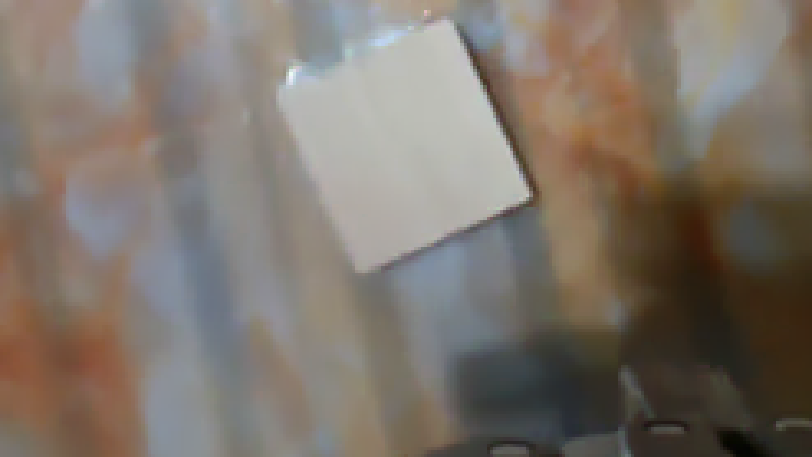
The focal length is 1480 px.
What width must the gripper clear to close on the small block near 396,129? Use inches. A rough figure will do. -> About 2 inches
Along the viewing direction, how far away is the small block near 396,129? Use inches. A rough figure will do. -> About 14 inches
